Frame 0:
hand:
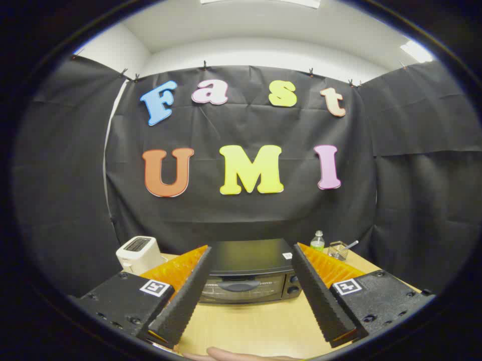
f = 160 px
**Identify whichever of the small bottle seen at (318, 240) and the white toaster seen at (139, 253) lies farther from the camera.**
small bottle

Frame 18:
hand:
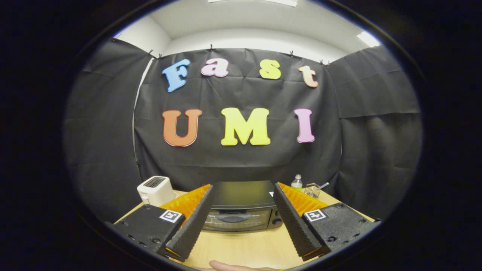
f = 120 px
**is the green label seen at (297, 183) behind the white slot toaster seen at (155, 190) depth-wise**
Yes

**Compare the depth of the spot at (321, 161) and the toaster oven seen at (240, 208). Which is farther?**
spot at (321, 161)

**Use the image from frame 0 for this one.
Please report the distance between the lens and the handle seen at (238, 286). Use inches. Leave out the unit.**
11.6

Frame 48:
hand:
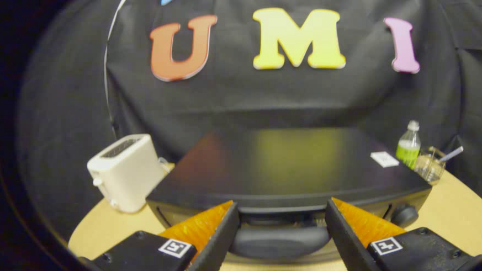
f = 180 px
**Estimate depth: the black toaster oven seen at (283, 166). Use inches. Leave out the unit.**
8.1

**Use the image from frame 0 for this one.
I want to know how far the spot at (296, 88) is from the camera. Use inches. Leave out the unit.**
39.0

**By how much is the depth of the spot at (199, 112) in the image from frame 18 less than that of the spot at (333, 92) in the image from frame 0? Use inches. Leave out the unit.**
7.1

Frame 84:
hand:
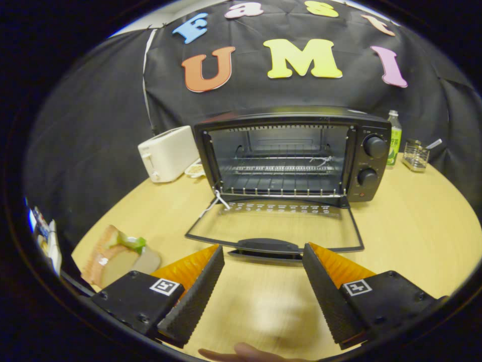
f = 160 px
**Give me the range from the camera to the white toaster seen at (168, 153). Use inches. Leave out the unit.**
18.3

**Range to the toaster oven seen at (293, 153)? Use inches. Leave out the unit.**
17.9

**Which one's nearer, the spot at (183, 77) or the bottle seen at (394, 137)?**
bottle seen at (394, 137)

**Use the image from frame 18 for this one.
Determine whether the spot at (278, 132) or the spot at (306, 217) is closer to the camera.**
spot at (306, 217)

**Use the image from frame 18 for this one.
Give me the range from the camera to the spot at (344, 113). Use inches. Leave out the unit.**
33.4

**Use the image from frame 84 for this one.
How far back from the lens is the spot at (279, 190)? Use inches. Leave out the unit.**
12.2

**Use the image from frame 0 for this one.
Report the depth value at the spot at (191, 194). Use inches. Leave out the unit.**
32.4

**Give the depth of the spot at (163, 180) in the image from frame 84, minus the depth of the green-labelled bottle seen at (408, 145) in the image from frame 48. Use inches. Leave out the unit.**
9.8

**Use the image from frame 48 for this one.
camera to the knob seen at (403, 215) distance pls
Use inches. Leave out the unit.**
4.6

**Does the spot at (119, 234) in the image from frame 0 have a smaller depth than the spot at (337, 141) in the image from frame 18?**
Yes

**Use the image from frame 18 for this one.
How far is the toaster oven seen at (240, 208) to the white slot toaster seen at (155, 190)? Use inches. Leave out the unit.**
14.9

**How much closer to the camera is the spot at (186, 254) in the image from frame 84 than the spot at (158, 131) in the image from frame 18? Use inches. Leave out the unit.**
19.5

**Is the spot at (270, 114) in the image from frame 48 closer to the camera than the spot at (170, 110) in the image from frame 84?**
Yes

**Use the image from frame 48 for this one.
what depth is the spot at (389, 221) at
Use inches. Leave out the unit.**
5.1

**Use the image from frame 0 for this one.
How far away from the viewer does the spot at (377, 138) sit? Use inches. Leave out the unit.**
34.0

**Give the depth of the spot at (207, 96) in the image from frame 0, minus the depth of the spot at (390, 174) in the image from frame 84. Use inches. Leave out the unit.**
22.5

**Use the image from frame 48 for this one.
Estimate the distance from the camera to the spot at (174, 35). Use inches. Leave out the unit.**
23.4

